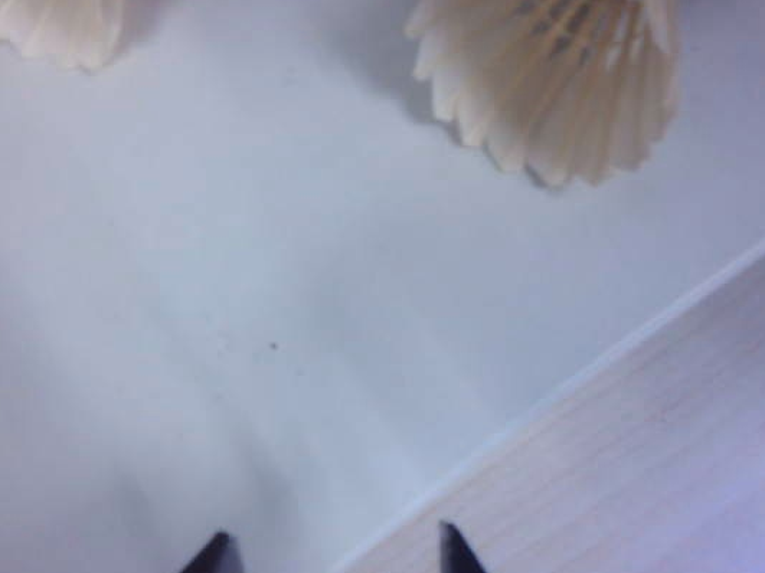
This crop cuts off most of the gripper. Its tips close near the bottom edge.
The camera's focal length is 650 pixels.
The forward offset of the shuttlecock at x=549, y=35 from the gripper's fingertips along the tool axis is 128 millimeters.
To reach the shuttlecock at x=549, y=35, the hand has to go right.
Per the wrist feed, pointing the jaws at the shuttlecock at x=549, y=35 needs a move up.
